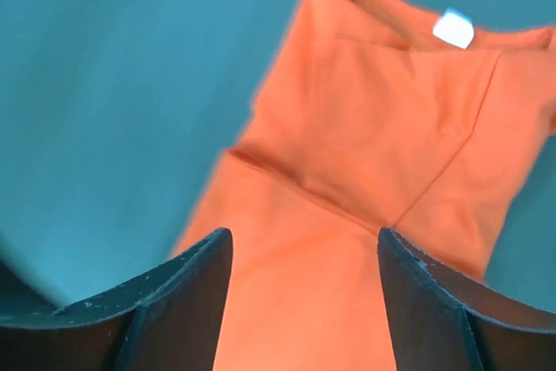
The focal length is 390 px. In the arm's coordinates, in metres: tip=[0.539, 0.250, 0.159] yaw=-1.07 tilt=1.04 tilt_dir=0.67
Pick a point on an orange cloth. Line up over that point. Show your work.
Orange cloth: pixel (382, 125)
Spot straight below the gripper: (354, 239)
Offset right in the image ≈ 0.021 m
Offset up in the image ≈ 0.081 m
Image right, in the arm's axes = (cos(yaw), sin(yaw)) = (cos(-1.07), sin(-1.07)) = (0.480, -0.877)
Image up, in the arm's axes = (-sin(yaw), cos(yaw)) = (0.877, 0.480)
Move = offset right × image right + offset up × image up = 0.021 × (0.480, -0.877) + 0.081 × (0.877, 0.480) = (0.081, 0.020) m
Target = tip + move = (0.539, 0.250) + (0.081, 0.020) = (0.620, 0.270) m
Length of the move = √(0.081² + 0.020²) = 0.083 m
Already lined up (within 0.02 m)? 0.083 ≥ 0.02, so no
